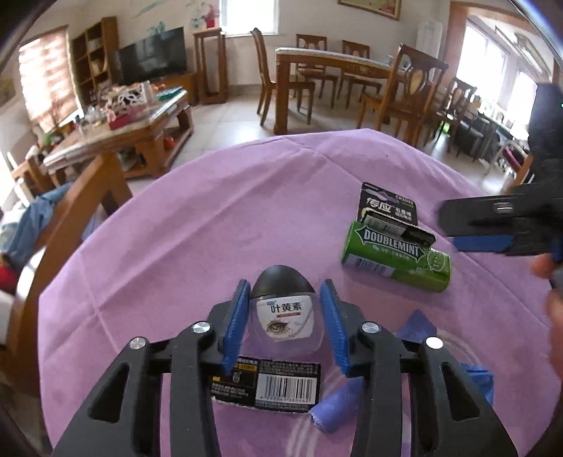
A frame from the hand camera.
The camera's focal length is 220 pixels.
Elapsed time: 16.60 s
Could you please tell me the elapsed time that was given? 16.60 s
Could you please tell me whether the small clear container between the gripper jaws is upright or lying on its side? It is upright, with its dark rounded top facing up.
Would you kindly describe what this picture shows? A gripper's dark and blue jaws are around a small clear container on a cloth-covered table with a few small packages, in a home with wooden furniture in the background.
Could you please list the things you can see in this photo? There is a small clear container with a dark rounded top, a green gum pack, some small dark packages with printed labels, a blue item, a purple cloth, gripper jaws, and wooden tables and chairs behind.
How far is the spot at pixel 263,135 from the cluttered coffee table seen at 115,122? approximately 48.4 inches
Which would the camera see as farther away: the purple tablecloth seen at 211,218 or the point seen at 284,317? the purple tablecloth
